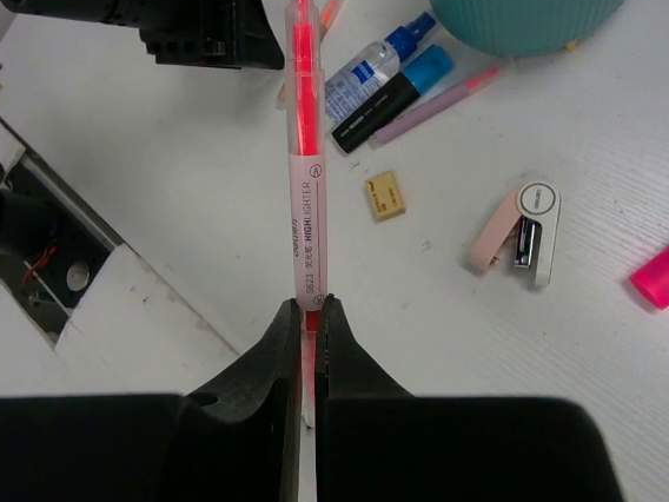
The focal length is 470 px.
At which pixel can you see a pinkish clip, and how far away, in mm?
(520, 229), 305 mm

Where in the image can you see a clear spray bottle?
(371,67)

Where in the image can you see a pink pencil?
(436,105)

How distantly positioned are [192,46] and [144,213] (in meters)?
0.18

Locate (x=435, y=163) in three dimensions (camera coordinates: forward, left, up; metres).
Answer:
(0.351, -0.076, 0.066)

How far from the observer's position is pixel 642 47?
0.31 metres

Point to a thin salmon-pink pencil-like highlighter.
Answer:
[305,199]

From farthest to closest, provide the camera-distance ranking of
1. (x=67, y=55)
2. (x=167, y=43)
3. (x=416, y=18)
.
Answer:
1. (x=67, y=55)
2. (x=416, y=18)
3. (x=167, y=43)

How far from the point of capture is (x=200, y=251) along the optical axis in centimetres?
41.6

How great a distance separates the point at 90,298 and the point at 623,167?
1.533ft

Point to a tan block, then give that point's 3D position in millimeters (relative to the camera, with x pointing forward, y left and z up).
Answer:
[385,195], at (349, -38, 42)

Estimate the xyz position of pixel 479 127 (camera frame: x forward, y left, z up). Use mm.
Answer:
(343, -108, 91)

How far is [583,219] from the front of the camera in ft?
1.00

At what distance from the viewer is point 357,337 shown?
1.143 ft

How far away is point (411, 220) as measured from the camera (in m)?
0.35

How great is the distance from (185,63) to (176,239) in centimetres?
15.8

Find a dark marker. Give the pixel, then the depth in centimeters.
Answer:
[391, 96], 35.9 centimeters

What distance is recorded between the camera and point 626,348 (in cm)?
28.4

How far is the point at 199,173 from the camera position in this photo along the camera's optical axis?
0.43 m

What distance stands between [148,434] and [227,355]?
0.37 meters

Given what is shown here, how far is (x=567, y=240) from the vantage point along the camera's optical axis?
0.31m

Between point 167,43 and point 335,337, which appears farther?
point 167,43

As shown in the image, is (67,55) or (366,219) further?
(67,55)
